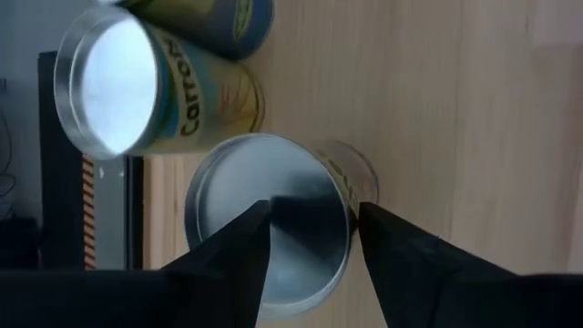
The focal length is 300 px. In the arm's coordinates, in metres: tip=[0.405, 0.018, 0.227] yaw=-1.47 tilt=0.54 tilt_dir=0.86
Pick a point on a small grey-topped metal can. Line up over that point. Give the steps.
Small grey-topped metal can: at (225, 24)
Where the gripper would land: (320, 217)
Error right in the image ≈ -0.067 m
Error up in the image ≈ 0.103 m
Image right, in the arm's axes = (cos(yaw), sin(yaw)) = (cos(-1.47), sin(-1.47)) = (0.101, -0.995)
Image up, in the arm's axes = (-sin(yaw), cos(yaw)) = (0.995, 0.101)
Move = error right · image right + error up · image up = -0.067 · (0.101, -0.995) + 0.103 · (0.995, 0.101) = (0.096, 0.077) m
Goal = tip + move = (0.405, 0.018) + (0.096, 0.077) = (0.501, 0.095) m
Distance to move = √(0.096² + 0.077²) = 0.123 m
Already lined up (within 0.02 m)? 0.123 ≥ 0.02, so no
